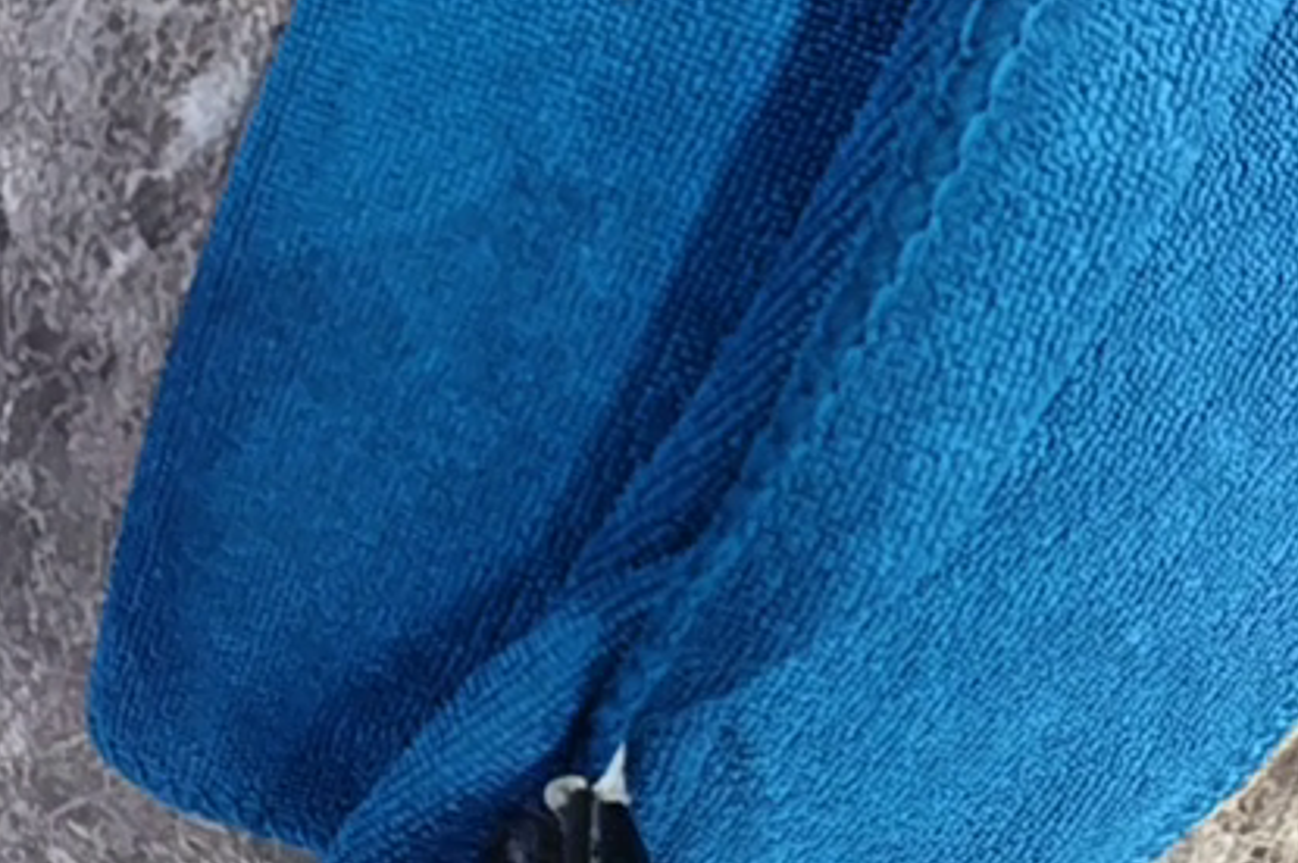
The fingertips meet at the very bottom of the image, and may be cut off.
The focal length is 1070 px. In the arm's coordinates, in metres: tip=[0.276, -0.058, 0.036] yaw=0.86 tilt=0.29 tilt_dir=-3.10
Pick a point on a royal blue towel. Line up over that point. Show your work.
Royal blue towel: pixel (883, 273)
Spot straight below the gripper: (588, 768)
Error right in the picture ≈ 0.026 m
Error up in the picture ≈ 0.053 m
Picture right, in the arm's axes = (cos(yaw), sin(yaw)) = (cos(0.86), sin(0.86)) = (0.652, 0.758)
Picture up, in the arm's axes = (-sin(yaw), cos(yaw)) = (-0.758, 0.652)
Move = error right * picture right + error up * picture up = 0.026 * (0.652, 0.758) + 0.053 * (-0.758, 0.652) = (-0.023, 0.054) m
New position = tip + move = (0.276, -0.058) + (-0.023, 0.054) = (0.253, -0.004) m
Length of the move = sqrt((-0.023)^2 + 0.054^2) = 0.059 m
Lined up to begin with (within 0.02 m)? 0.059 >= 0.02, so no
